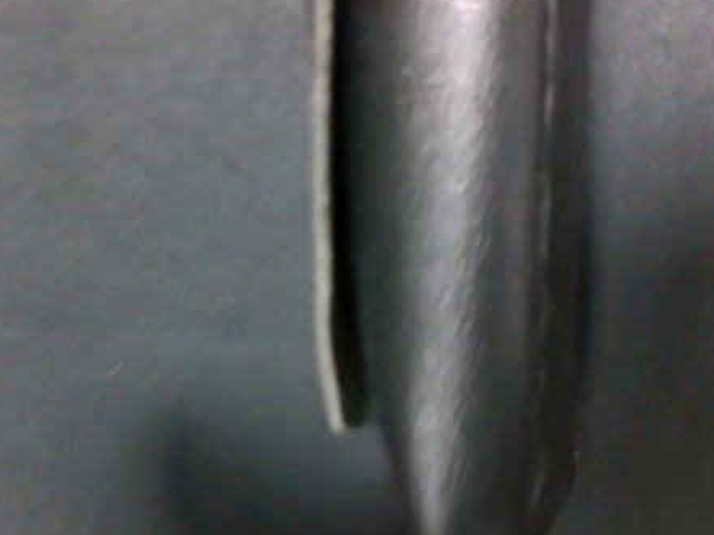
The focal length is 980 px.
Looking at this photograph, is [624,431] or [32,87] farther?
[624,431]

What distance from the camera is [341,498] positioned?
0.194 metres

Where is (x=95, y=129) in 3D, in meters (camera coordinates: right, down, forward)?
(-0.046, -0.024, 0.173)

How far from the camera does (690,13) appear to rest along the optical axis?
7.18 inches

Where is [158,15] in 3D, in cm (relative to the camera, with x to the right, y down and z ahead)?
(-3.4, -4.4, 17.1)

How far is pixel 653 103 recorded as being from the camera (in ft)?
0.607

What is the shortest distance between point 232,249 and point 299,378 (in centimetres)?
2.8

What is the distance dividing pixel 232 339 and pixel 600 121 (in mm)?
80

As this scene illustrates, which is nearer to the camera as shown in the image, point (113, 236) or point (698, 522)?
point (113, 236)

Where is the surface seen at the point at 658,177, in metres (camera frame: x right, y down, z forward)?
(0.057, -0.017, 0.188)

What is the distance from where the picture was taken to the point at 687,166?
0.188 metres

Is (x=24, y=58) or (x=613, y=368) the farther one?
(x=613, y=368)

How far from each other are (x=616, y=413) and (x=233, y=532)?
0.080 meters

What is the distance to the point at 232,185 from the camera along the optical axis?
0.586 ft

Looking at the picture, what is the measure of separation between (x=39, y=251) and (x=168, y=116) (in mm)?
34

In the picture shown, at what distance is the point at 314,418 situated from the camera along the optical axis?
190mm

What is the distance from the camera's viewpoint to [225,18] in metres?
0.173

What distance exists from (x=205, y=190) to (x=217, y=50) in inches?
0.97

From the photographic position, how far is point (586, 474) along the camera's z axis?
199mm

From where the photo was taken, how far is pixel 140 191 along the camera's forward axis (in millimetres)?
177

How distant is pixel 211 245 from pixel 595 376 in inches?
3.14
